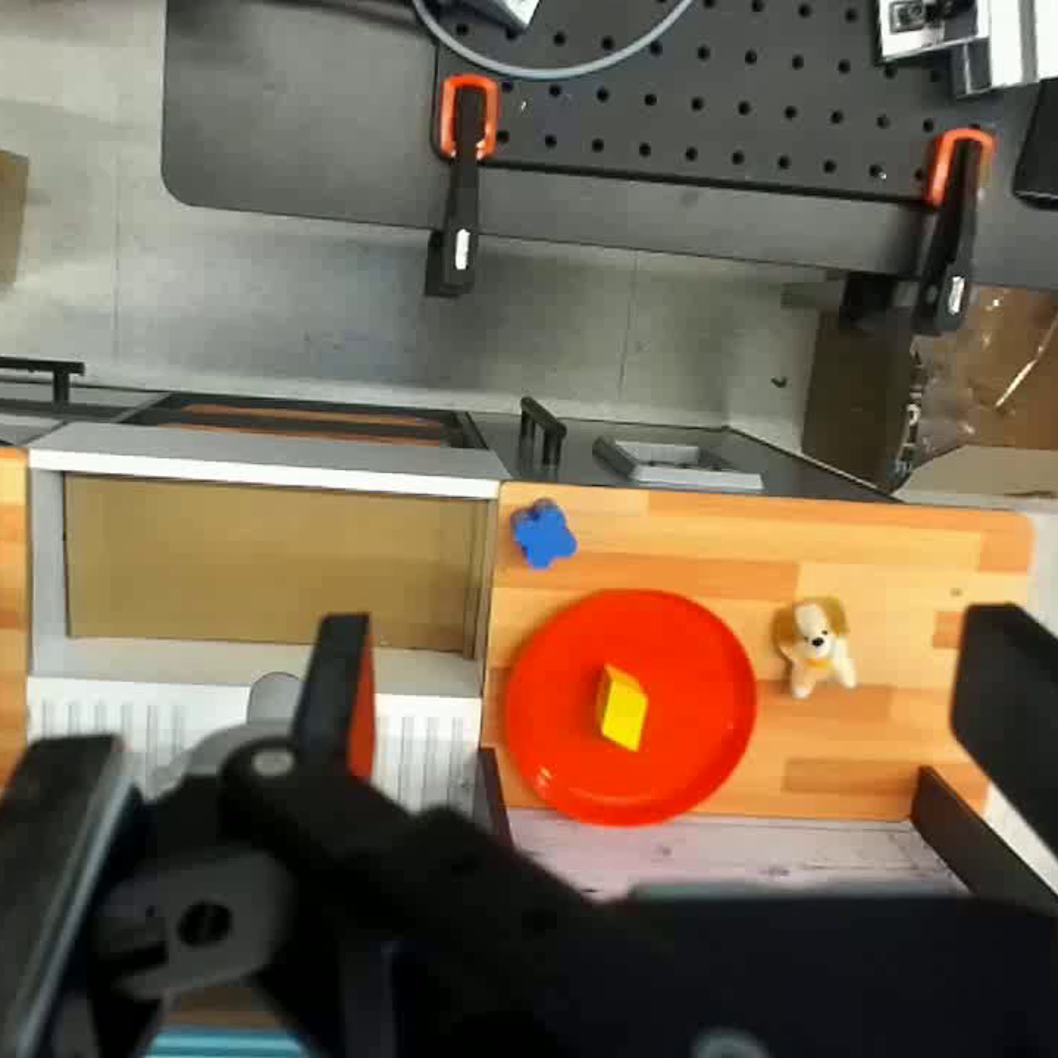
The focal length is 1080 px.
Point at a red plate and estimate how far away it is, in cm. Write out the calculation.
Pixel: (645, 634)
Edges: (506, 708), (756, 708)
Size in the image = 756 - 506 = 250 px
Physical size ≈ 17.9 cm
Distance from the camera = focal length · physical size / size in the image = 1080 · 17.9 / 250 = 77.3 cm
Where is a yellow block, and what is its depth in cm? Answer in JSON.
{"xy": [620, 692], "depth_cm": 73.5}
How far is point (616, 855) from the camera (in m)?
0.748
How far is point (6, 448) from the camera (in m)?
0.736
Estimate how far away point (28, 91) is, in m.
1.215
